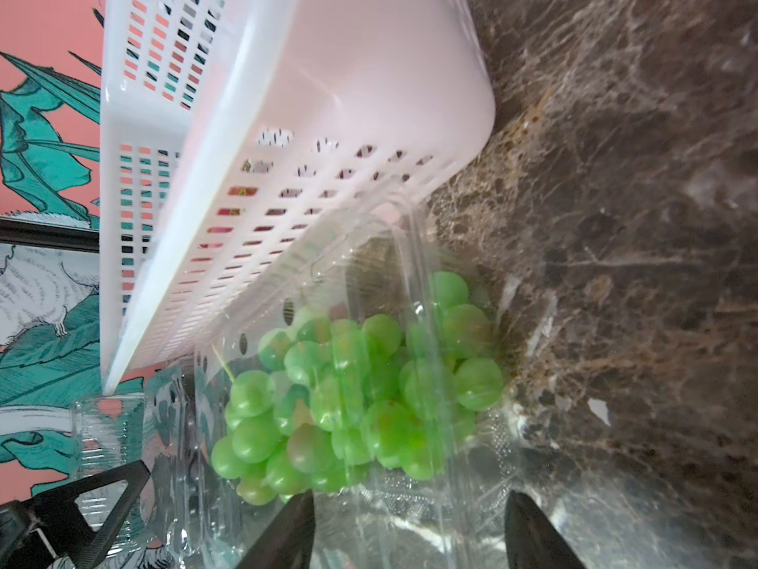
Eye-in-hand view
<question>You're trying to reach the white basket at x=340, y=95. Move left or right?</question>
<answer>Left</answer>
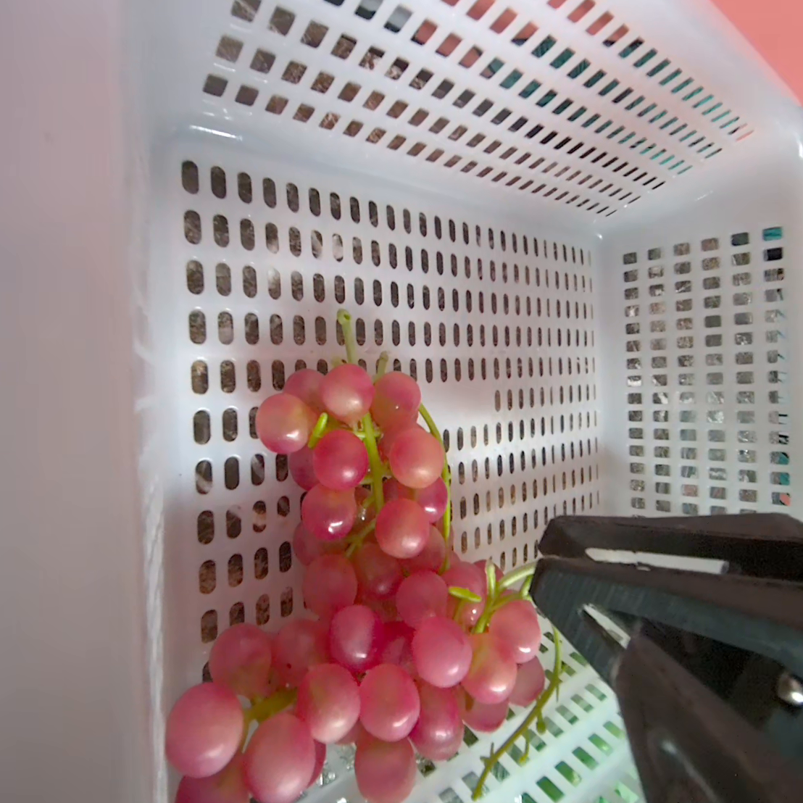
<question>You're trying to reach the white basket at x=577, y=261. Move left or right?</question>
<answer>Right</answer>
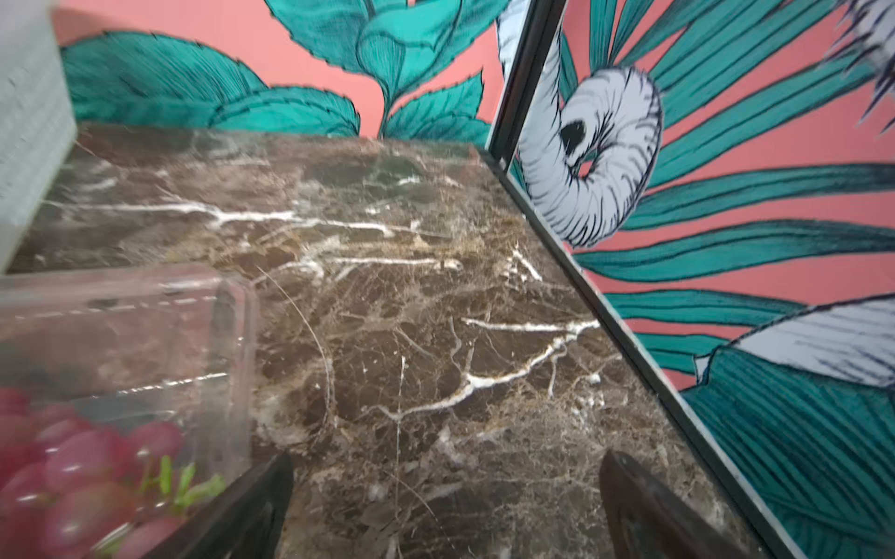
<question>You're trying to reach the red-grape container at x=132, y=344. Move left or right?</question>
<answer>Left</answer>
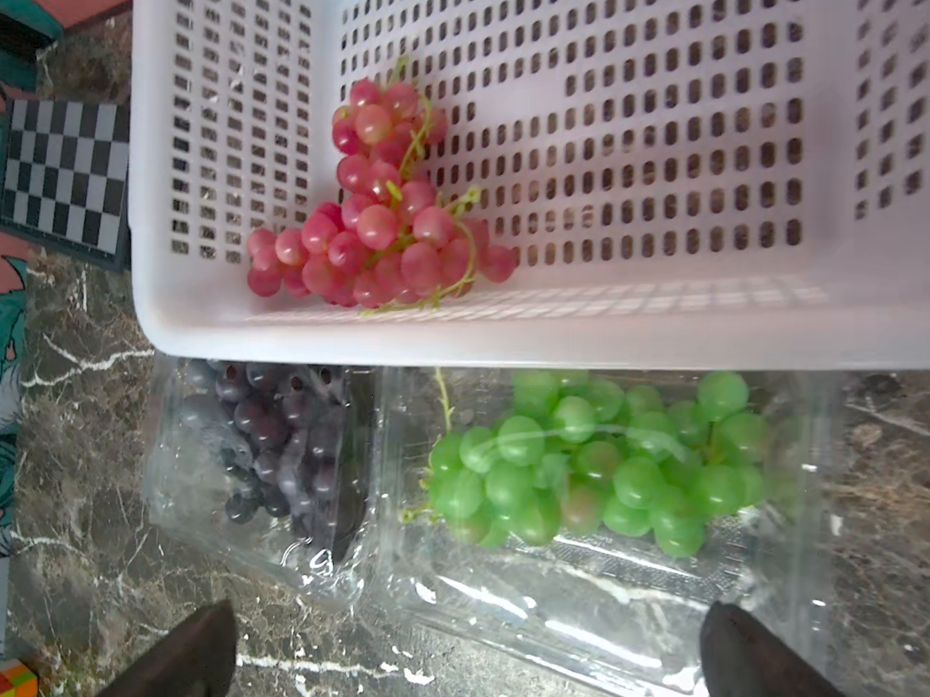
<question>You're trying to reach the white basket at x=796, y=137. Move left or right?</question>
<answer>Right</answer>
